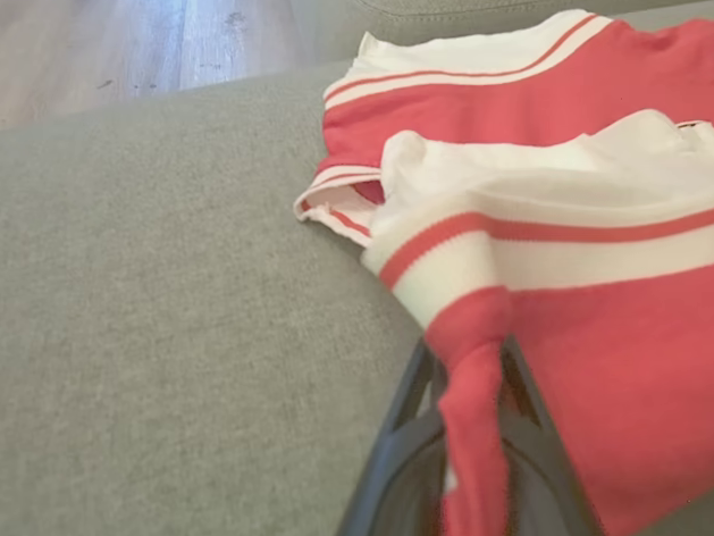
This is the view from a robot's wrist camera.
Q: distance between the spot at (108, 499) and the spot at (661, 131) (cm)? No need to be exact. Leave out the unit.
21
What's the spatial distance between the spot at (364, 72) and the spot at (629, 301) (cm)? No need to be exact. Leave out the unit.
20
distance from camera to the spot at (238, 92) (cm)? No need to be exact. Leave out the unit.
32
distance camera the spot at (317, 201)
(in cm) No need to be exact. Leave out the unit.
21
